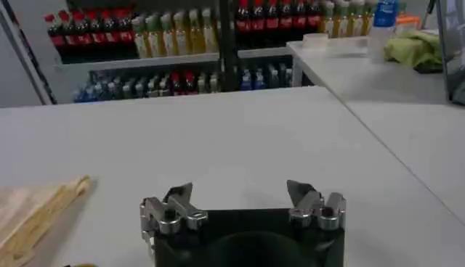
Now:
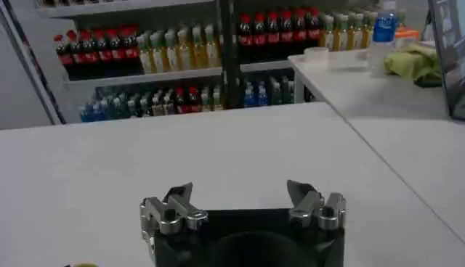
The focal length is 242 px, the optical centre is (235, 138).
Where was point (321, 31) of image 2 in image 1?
[321, 17]
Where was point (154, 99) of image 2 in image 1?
[150, 85]
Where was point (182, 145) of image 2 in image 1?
[178, 126]
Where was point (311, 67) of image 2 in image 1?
[310, 54]
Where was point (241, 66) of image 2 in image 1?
[239, 52]
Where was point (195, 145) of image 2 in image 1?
[190, 126]
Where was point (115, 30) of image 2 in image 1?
[109, 11]
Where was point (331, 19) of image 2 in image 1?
[332, 5]
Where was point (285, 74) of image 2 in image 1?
[283, 61]
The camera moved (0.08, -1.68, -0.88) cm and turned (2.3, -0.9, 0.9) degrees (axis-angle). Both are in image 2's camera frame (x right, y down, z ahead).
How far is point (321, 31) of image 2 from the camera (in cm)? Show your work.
In image 1: (321, 17)
Lens distortion: small
With the camera's turn undone = (321, 17) rotated by (-2.3, 0.9, -0.9) degrees = (322, 27)
Disparity in y = 27 - 31 = -4 px, too small to triangulate
Depth ≈ 123.5 cm
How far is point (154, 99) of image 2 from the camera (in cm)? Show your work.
In image 1: (150, 85)
Lens distortion: small
With the camera's turn undone = (150, 85) rotated by (-2.3, 0.9, -0.9) degrees = (154, 97)
Disparity in y = 97 - 99 = -2 px, too small to triangulate
Depth ≈ 137.2 cm
